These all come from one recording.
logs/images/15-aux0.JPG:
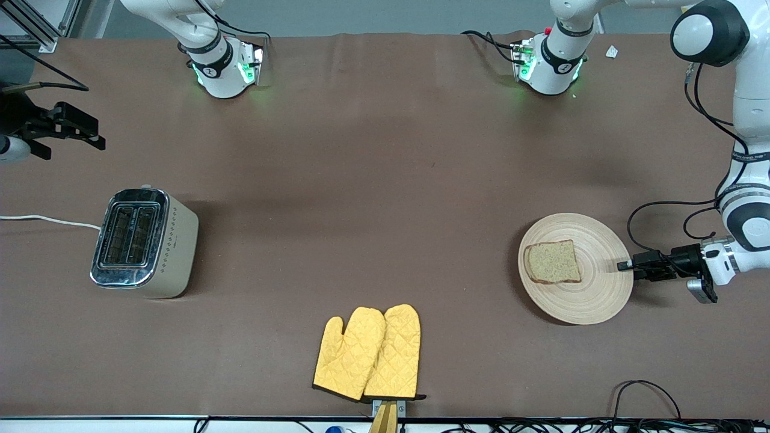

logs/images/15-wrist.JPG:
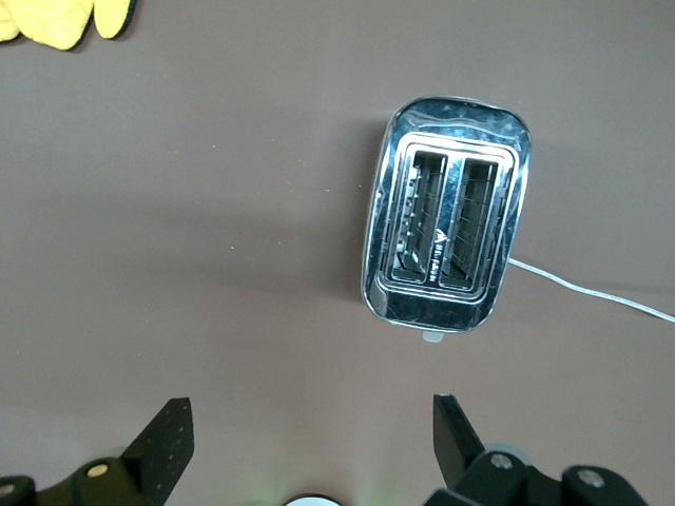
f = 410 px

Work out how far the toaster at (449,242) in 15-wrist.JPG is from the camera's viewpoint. About 17 inches.
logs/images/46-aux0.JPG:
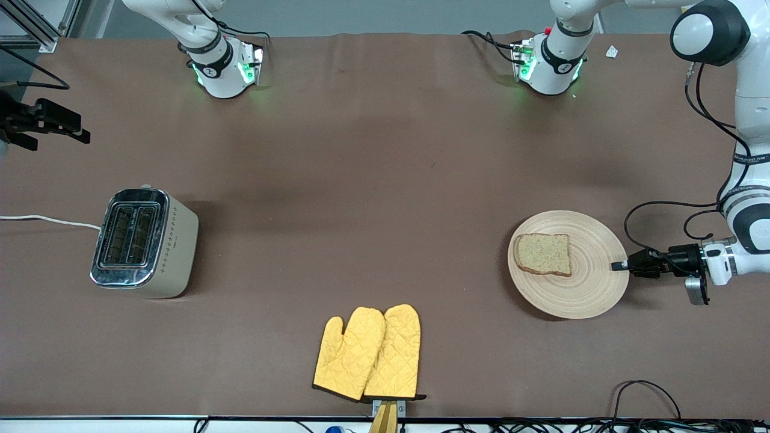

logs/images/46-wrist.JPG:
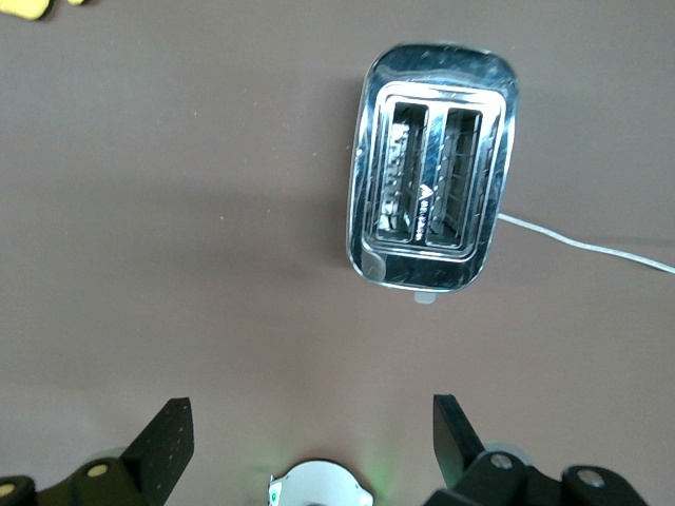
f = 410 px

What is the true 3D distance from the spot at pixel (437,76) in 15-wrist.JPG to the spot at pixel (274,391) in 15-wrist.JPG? About 22 inches.
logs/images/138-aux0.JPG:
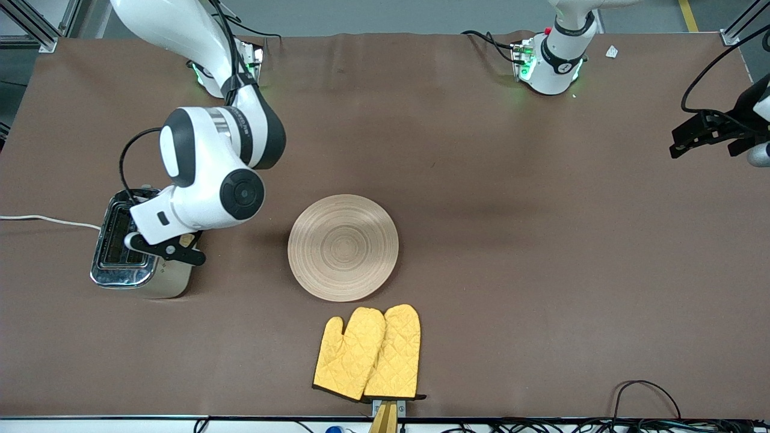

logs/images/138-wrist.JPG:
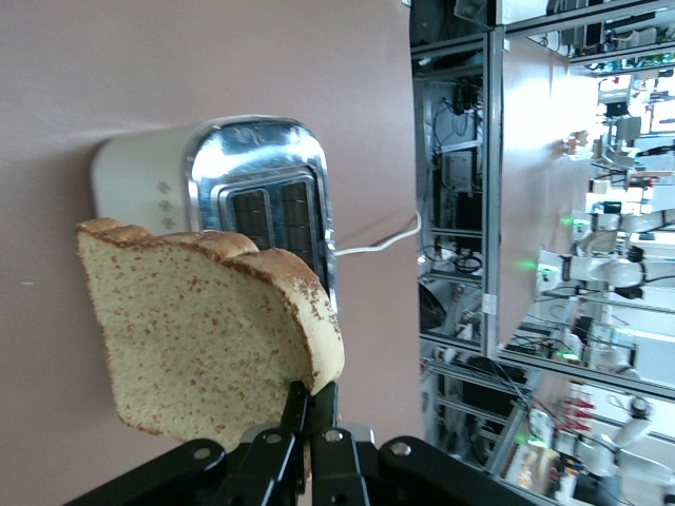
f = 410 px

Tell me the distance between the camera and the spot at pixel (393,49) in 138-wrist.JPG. About 31 inches.
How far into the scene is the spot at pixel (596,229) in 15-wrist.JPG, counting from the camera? About 24 inches.
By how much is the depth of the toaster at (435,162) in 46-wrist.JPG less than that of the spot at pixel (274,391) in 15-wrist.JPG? 11 inches.
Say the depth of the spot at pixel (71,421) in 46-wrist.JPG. About 29 inches.
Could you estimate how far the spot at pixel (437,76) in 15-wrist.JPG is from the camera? About 22 inches.
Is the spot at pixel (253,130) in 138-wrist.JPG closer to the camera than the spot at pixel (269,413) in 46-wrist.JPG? Yes.
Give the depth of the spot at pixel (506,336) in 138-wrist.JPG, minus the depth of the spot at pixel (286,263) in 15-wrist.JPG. 40 inches.
